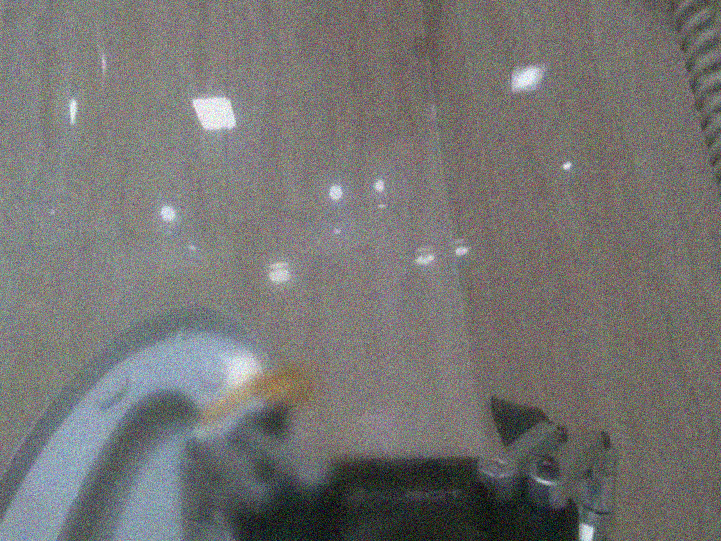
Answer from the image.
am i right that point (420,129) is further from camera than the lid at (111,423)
yes

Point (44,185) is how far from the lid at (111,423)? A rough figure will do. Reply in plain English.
It's about 57 cm.

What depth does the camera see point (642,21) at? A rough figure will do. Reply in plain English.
Looks like 30 cm.

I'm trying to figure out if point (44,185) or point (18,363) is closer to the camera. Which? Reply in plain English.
It looks like point (18,363) is nearer.

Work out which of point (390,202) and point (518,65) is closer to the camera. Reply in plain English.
Should be point (518,65).

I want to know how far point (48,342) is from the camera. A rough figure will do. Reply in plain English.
That's 77 cm.

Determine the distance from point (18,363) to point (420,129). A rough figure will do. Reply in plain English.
Just about 84 cm.

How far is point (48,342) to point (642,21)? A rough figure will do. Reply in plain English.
Just about 93 cm.

